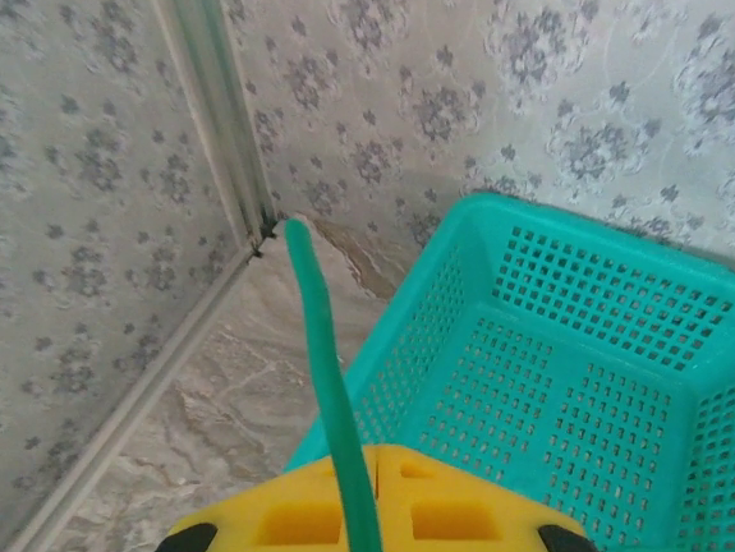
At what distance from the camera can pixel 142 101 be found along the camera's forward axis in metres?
0.389

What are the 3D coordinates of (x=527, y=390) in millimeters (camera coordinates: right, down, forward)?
(132, 95, 412)

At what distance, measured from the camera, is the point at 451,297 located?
415mm

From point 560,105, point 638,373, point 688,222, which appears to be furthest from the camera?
point 638,373

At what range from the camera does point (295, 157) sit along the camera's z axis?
48.9 cm

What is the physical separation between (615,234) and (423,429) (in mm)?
211

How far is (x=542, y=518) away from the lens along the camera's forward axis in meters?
0.064

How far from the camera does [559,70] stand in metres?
0.323

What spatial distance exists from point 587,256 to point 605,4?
178 millimetres

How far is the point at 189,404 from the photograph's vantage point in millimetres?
419

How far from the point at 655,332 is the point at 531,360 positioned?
9.9cm

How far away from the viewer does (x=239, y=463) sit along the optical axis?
1.271ft

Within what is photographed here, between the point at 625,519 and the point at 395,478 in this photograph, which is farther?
the point at 625,519

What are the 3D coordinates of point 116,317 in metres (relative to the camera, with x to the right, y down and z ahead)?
(-0.219, 0.036, 0.436)

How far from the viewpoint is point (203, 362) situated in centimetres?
44.3

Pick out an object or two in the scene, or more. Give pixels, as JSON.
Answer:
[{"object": "green cable", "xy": [324, 363]}]

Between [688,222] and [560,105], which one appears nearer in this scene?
[560,105]

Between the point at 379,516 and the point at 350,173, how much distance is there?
42.8 cm
